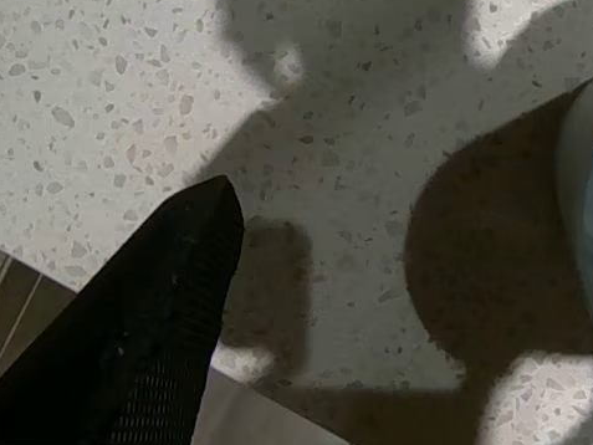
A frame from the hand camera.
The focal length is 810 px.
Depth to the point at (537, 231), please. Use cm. around 23.0 centimetres
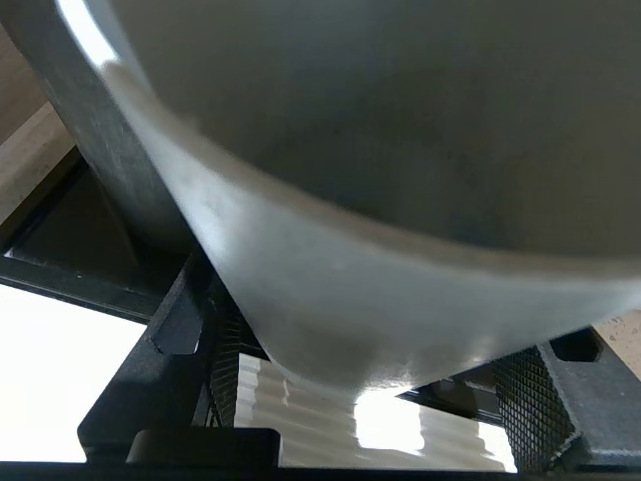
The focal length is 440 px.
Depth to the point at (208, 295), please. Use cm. around 9.9 centimetres
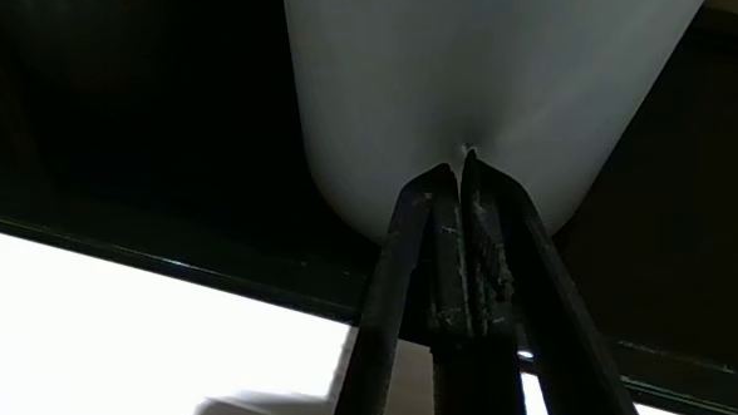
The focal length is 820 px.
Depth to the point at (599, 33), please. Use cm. around 11.2 centimetres
